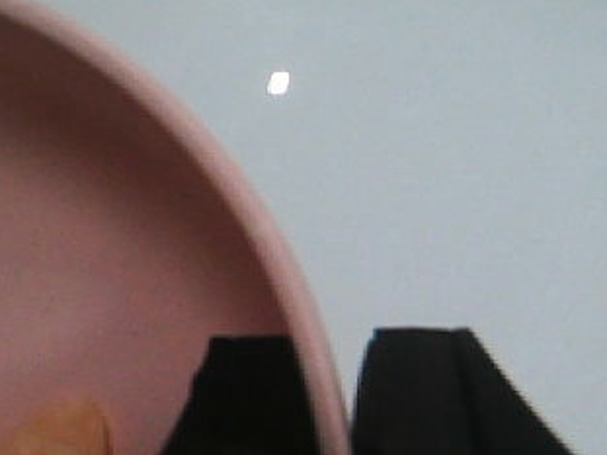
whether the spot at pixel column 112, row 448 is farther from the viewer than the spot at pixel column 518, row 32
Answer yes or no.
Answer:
No.
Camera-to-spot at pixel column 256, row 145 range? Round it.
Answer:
Approx. 0.53 m.
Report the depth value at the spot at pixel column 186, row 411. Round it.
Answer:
Approx. 0.10 m.
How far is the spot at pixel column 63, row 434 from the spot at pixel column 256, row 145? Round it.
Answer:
Approx. 0.38 m.
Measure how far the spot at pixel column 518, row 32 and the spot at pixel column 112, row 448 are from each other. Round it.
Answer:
Approx. 0.51 m.
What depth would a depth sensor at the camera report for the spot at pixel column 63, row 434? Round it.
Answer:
Approx. 0.16 m.
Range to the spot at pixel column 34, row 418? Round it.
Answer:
Approx. 0.17 m.
